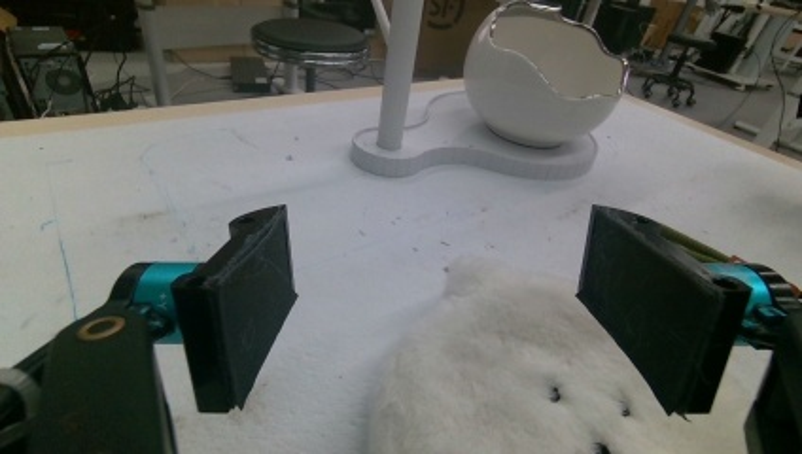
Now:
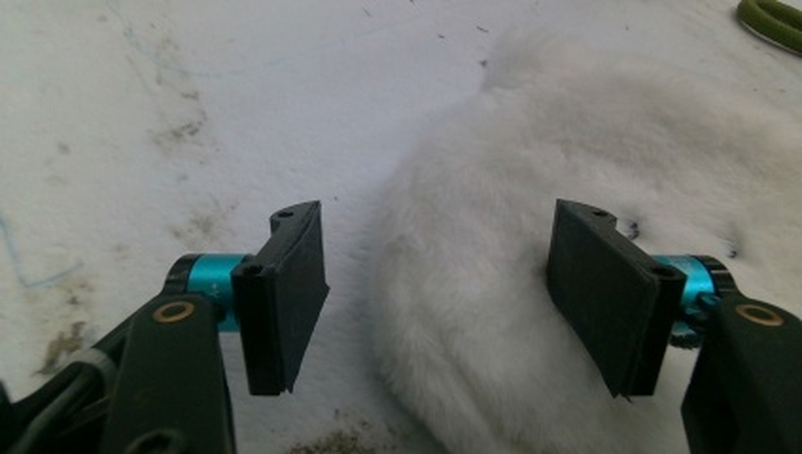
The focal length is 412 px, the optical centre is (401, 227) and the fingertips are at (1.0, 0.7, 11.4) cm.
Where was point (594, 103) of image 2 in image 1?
[518, 305]
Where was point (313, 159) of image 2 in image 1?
[322, 346]
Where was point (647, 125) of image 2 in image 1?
[555, 320]
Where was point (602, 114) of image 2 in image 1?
[524, 313]
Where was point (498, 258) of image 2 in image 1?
[458, 415]
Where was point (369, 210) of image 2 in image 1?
[365, 386]
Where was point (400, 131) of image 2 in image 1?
[386, 323]
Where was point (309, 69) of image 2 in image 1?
[319, 276]
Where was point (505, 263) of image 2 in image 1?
[464, 418]
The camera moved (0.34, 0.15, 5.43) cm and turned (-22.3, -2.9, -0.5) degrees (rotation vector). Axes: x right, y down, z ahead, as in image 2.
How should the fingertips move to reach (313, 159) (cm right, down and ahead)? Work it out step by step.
Same point in image 1: (322, 346)
Lens distortion: small
Corrected for the turn = (322, 346) rotated by (22.3, 2.9, 0.5) degrees = (346, 181)
Disparity in x = 346 - 313 = 33 px
Pixels from centre = 346 - 401 = -55 px
Depth = (focal length · move right - pixels from centre · move ahead) / disparity = (412 · 0.34 - (-55) · 5.43) / 33 = (140.08 - (-298.65)) / 33 = 438.73 / 33 = 13.3 cm
Right of the camera = (x - centre x) · depth / focal length = (313 - 401) · 13.3 / 412 = -2.8 cm
Down from the camera = (y - centre y) · depth / focal length = (159 - 227) · 13.3 / 412 = -2.2 cm
From the fingertips = (right, down, depth) - fingertips = (-2.8, -2.2, 13.3) - (1.0, 0.7, 11.4) = (-3.8, -2.9, 1.9) cm
Is that point where the fingertips would close? no
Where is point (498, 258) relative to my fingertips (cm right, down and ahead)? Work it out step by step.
Same point in image 1: (458, 415)
Lens distortion: small
Corrected for the turn = (458, 415) rotated by (22.3, 2.9, 0.5) degrees = (473, 244)
Disparity in x = 473 - 498 = -25 px
Pixels from centre = 473 - 401 = 72 px
Depth = (focal length · move right - pixels from centre · move ahead) / disparity = (412 · 0.34 - 72 · 5.43) / (-25) = (140.08 - 390.96) / (-25) = -250.88 / (-25) = 10.0 cm
Right of the camera = (x - centre x) · depth / focal length = (498 - 401) · 10.0 / 412 = 2.4 cm
Down from the camera = (y - centre y) · depth / focal length = (258 - 227) · 10.0 / 412 = 0.8 cm
From the fingertips = (right, down, depth) - fingertips = (2.4, 0.8, 10.0) - (1.0, 0.7, 11.4) = (1.4, 0.1, -1.4) cm
Is that point where the fingertips would close? yes
